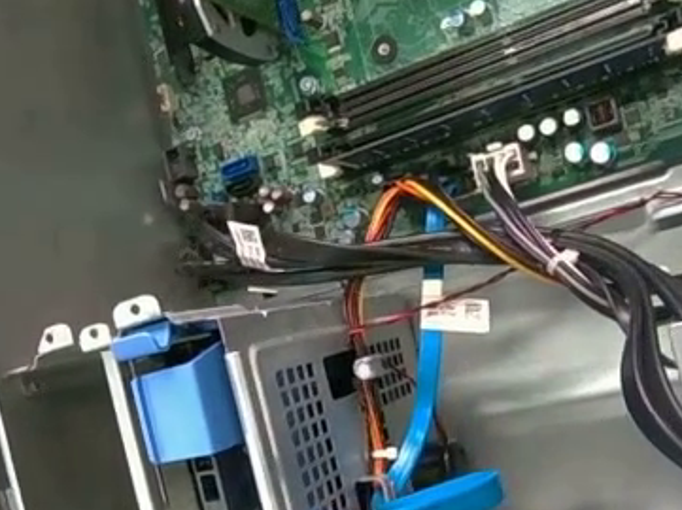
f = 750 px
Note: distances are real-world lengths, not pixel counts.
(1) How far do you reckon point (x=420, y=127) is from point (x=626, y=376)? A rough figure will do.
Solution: About 14cm apart.
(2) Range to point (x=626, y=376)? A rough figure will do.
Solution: Point (x=626, y=376) sits about 20cm away.
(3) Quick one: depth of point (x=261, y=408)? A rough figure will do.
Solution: Somewhere near 22cm.
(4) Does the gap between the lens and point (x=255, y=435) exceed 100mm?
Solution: Yes
